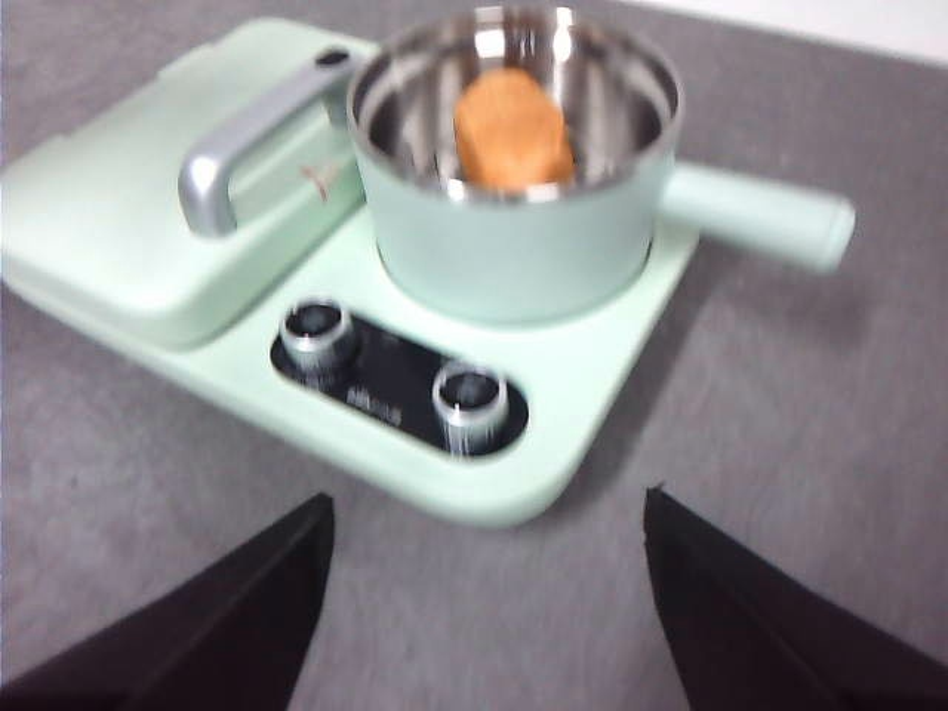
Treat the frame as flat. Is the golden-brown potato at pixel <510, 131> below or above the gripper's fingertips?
above
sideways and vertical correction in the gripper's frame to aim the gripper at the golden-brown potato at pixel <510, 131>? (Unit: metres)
right 0.011; up 0.056
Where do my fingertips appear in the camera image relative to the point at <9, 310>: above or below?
below
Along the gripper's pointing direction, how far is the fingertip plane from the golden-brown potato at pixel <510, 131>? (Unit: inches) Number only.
8.5
